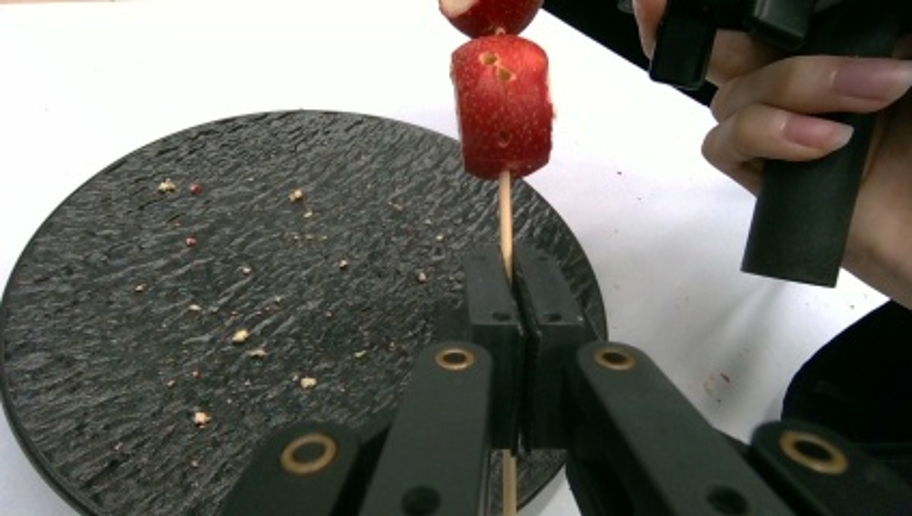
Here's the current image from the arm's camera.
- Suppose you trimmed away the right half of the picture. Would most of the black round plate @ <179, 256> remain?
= yes
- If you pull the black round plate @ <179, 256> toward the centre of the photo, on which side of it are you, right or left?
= right
